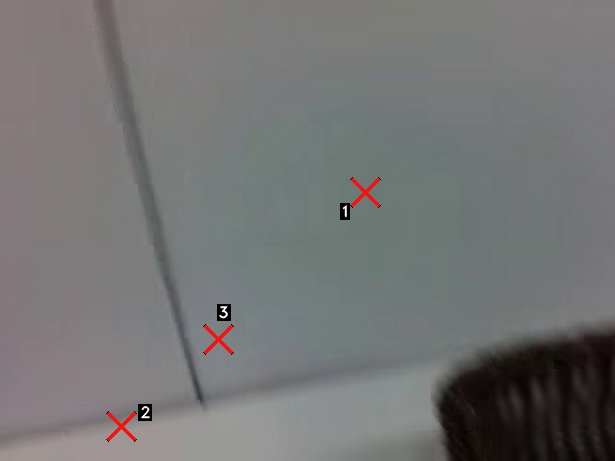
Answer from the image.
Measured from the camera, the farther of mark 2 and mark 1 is mark 2.
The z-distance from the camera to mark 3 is 17.3 inches.
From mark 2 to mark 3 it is 4.3 inches.
